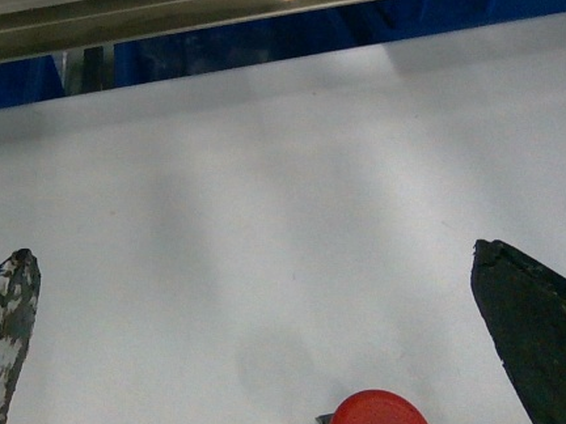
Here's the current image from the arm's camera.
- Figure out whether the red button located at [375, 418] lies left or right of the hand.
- Right
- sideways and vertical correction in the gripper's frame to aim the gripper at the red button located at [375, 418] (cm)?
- 4.9 centimetres to the right, 11.0 centimetres down
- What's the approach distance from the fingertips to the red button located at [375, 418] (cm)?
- Roughly 3.7 centimetres
